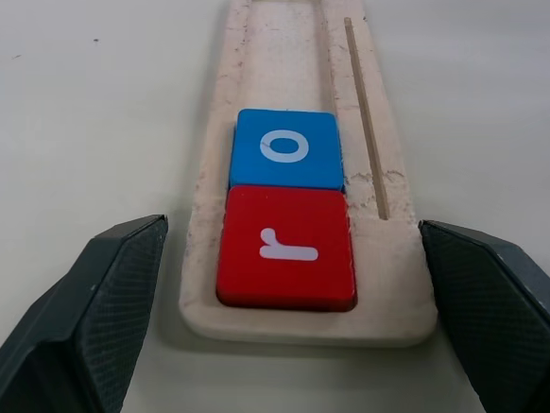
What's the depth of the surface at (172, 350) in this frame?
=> About 9.0 centimetres
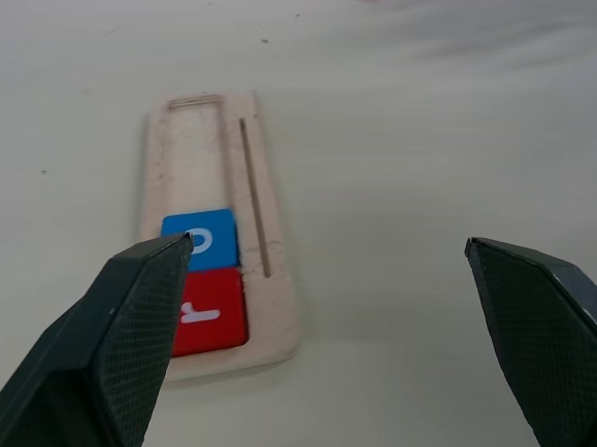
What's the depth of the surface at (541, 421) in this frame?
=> About 7.2 centimetres
